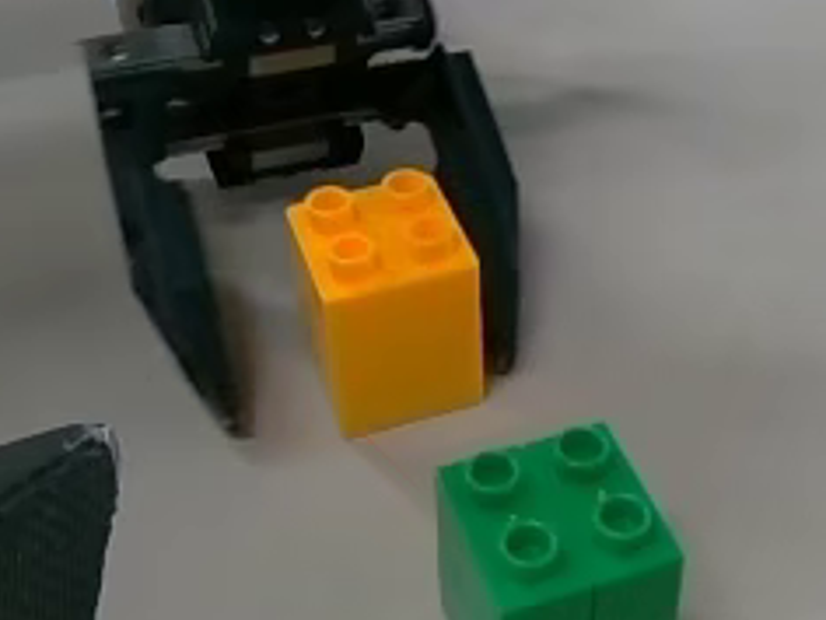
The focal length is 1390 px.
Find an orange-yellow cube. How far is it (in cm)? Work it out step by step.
Pixel: (390, 271)
Opposite edges: (369, 187), (421, 416)
Span in the image = √((421 - 369)² + (416 - 187)²) = 235 px
Physical span ≈ 4.6 cm
Distance = focal length · physical span / span in the image = 1390 · 4.6 / 235 = 27.2 cm
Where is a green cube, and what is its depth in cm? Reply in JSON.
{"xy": [561, 562], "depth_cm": 20.8}
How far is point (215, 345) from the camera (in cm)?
27.9
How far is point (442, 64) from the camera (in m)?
0.311
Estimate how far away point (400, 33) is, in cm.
30.4
